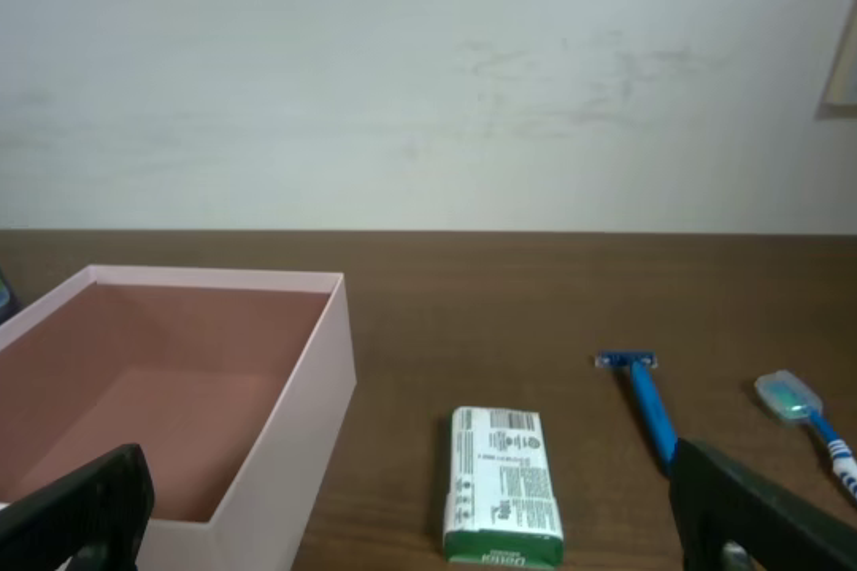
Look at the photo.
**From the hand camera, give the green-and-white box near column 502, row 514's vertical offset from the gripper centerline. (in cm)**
down 13.4

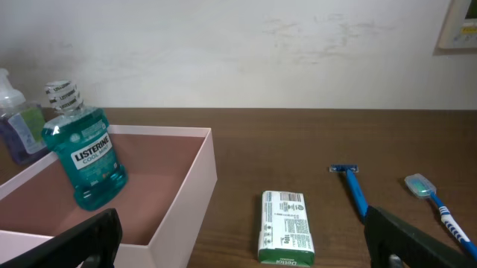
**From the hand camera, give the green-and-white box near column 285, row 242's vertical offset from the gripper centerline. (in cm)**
down 13.4

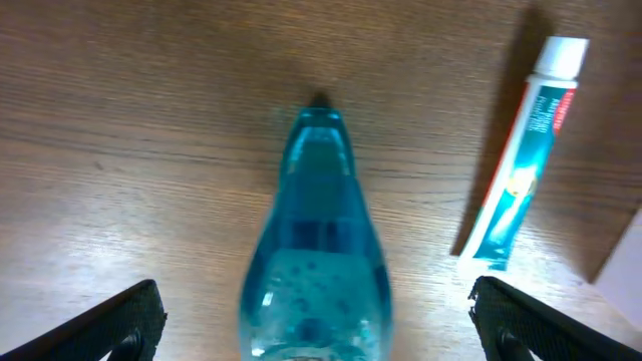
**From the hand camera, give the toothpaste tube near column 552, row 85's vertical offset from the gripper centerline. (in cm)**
up 4.4

